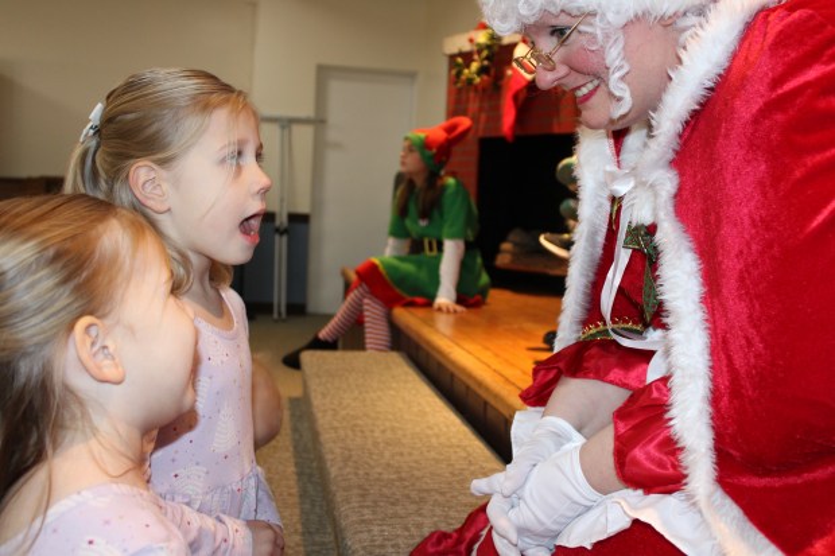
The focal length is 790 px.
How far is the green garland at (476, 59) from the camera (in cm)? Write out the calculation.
Opposite edges: (484, 24), (465, 86)
Physical size ~ 35.9 cm
Size in the image = sqrt((484 - 465)**2 + (86 - 24)**2) = 65 px
Depth = focal length * physical size / size in the image = 790 * 35.9 / 65 = 436.3 cm
